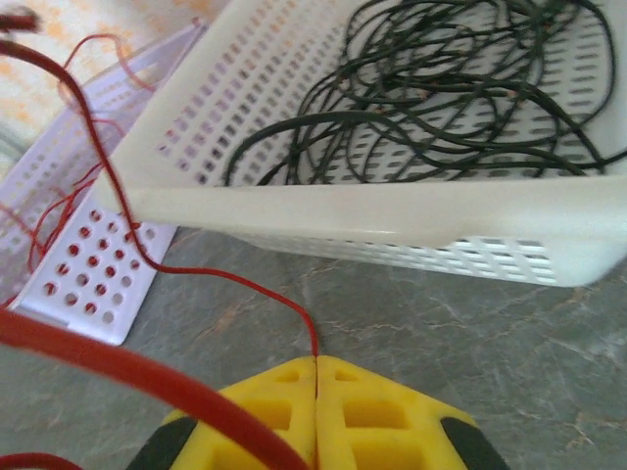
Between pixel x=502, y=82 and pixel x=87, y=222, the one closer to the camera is pixel x=502, y=82.
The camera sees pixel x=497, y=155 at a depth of 204 millimeters.
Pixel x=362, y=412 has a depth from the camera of 71 millimeters.
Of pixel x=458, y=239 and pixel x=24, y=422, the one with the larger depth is pixel x=24, y=422.
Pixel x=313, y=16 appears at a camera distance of 316 millimeters.
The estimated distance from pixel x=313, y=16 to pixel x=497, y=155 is 204 millimeters.
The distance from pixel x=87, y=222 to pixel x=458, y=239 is 267 millimeters.
